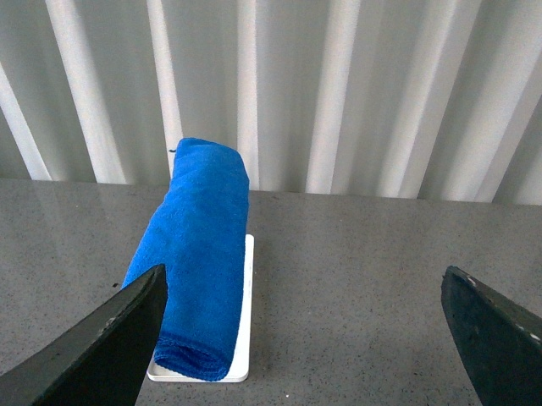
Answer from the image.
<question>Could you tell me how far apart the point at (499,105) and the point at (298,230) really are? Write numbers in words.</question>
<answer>Forty-two centimetres</answer>
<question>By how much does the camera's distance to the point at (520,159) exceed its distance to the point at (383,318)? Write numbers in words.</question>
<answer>Twenty-six centimetres</answer>
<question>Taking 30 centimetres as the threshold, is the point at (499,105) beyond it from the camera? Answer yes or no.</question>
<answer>Yes</answer>
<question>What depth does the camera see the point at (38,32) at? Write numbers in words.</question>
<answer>Fifty-eight centimetres</answer>
